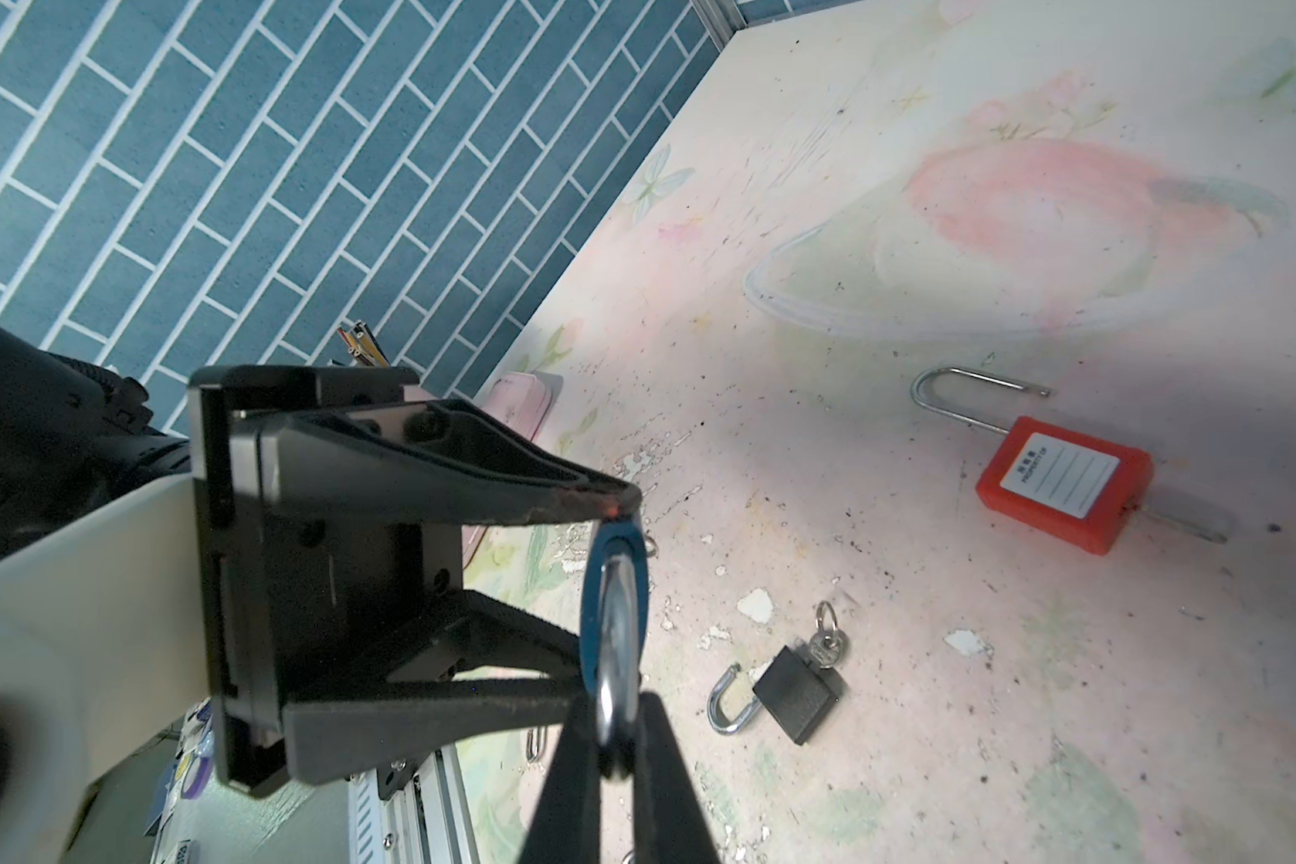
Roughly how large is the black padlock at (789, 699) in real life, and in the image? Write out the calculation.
Physical size ≈ 3.2 cm
Edge pixels: (774, 718), (817, 666)
Apparent size = √((817 - 774)² + (718 - 666)²) = 67 px
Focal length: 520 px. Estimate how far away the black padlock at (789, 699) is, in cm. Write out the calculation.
Distance = focal length × physical size / apparent size = 520 × 3.2 / 67 = 24.8 cm
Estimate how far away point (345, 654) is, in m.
0.14
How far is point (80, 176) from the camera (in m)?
0.50
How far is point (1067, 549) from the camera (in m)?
0.22
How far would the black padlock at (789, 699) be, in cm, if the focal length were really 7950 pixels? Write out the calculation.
Distance = focal length × physical size / apparent size = 7950 × 3.2 / 67 = 379.7 cm
